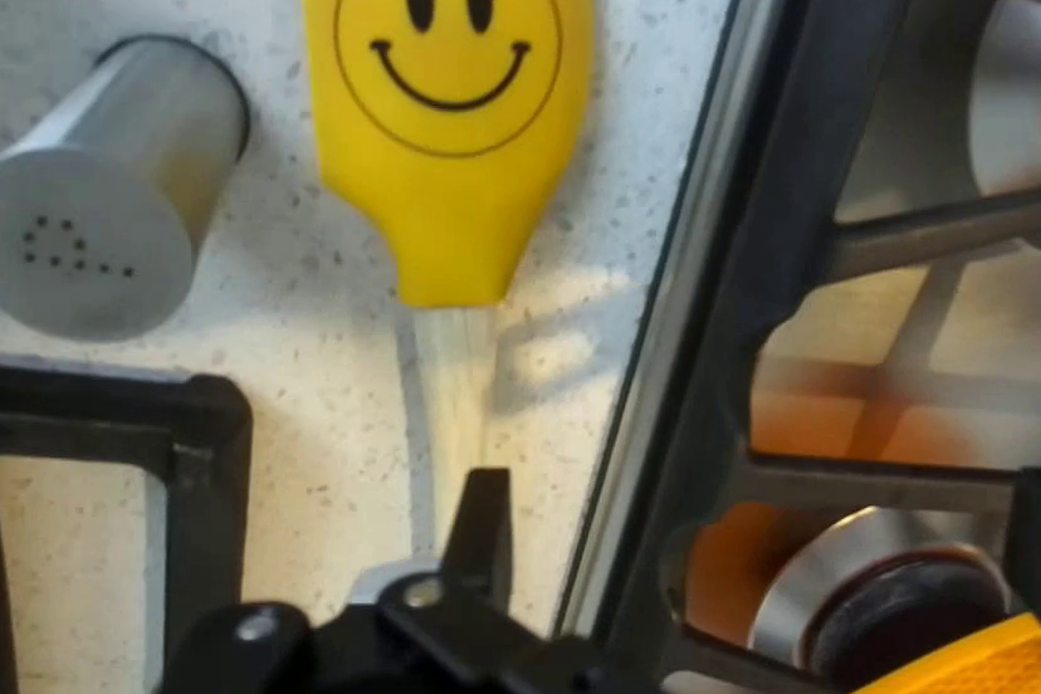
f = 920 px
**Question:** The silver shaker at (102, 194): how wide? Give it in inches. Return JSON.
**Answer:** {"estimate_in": 1.4}

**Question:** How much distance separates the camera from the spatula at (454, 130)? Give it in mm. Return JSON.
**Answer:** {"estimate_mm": 206}

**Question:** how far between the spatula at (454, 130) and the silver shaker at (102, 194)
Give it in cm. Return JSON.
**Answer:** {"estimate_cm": 8.7}

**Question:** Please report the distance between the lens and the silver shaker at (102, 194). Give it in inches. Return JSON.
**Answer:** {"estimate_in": 5.4}

